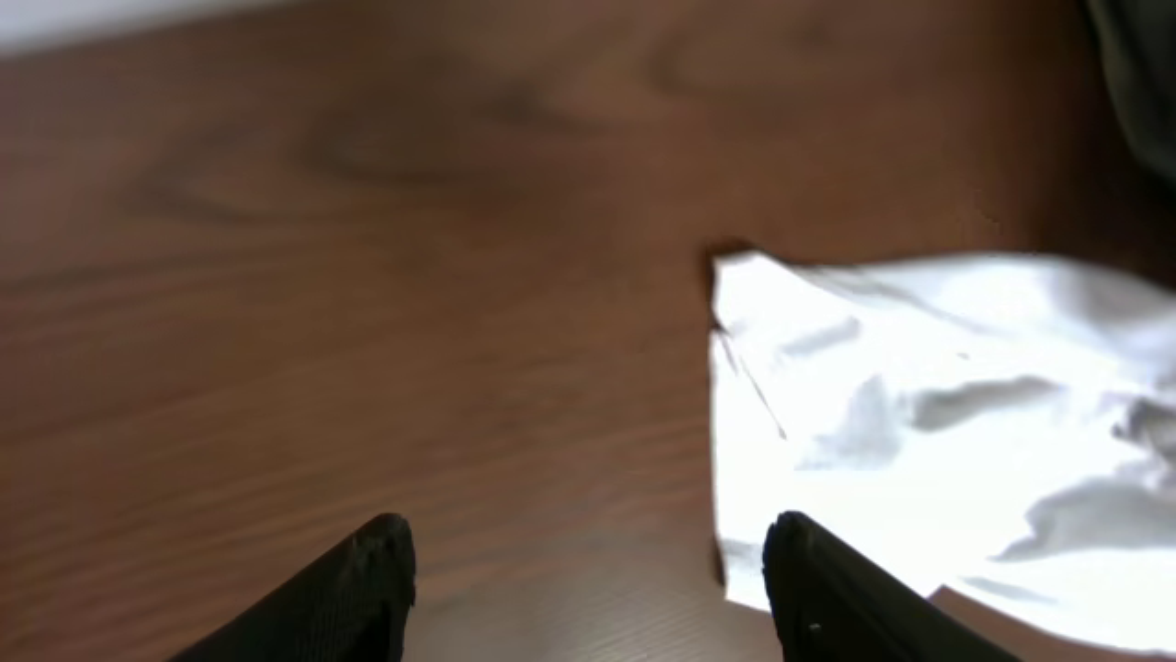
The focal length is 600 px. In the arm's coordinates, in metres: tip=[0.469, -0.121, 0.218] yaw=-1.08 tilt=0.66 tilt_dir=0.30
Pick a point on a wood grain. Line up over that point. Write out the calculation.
Wood grain: at (370, 208)
Going straight down, the gripper lands at: (526, 477)
Offset right in the image ~ -0.090 m
Offset up in the image ~ 0.142 m
Image right, in the arm's axes = (cos(yaw), sin(yaw)) = (cos(-1.08), sin(-1.08)) = (0.471, -0.882)
Image up, in the arm's axes = (-sin(yaw), cos(yaw)) = (0.882, 0.471)
Move = offset right * image right + offset up * image up = -0.090 * (0.471, -0.882) + 0.142 * (0.882, 0.471) = (0.083, 0.146) m
Goal = tip + move = (0.469, -0.121) + (0.083, 0.146) = (0.552, 0.025) m
Distance to move = sqrt(0.083**2 + 0.146**2) = 0.168 m
Already lined up (within 0.02 m)? 0.168 >= 0.02, so no
